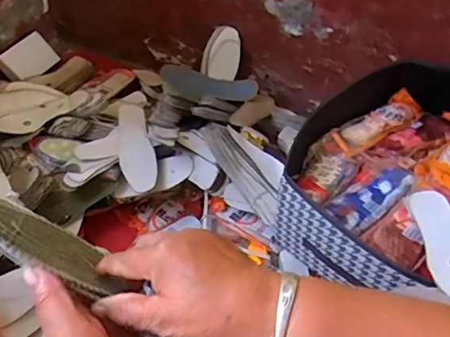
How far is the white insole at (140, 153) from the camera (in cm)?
96.6
